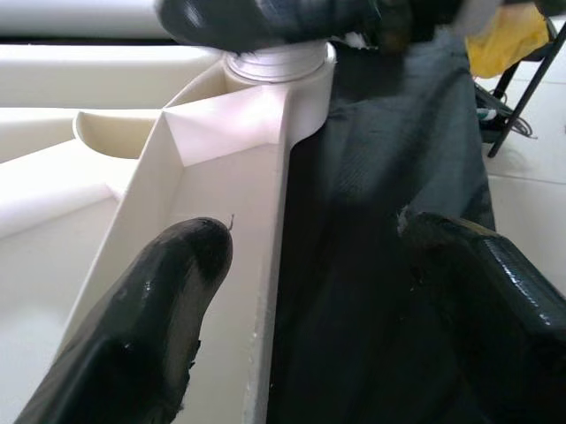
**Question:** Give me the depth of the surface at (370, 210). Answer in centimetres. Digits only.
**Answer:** 17.9

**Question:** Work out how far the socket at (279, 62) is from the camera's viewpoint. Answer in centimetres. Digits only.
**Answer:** 18.5

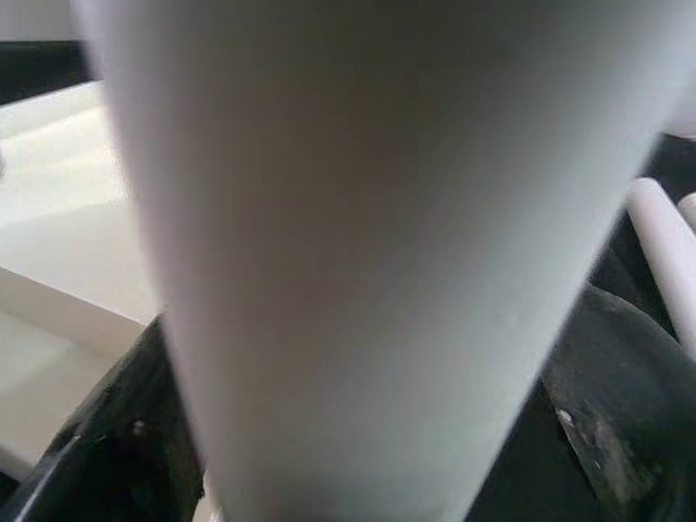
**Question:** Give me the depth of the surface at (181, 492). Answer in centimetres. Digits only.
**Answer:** 6.6

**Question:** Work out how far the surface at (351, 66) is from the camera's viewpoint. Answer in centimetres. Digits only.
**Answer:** 4.5

